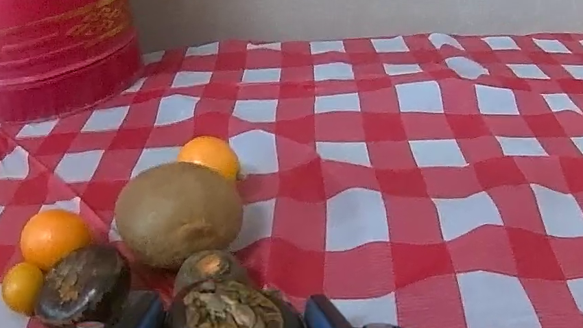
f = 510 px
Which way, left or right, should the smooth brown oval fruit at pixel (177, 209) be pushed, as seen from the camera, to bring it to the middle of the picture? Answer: right
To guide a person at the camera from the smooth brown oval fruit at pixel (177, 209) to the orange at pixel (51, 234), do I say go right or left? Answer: left
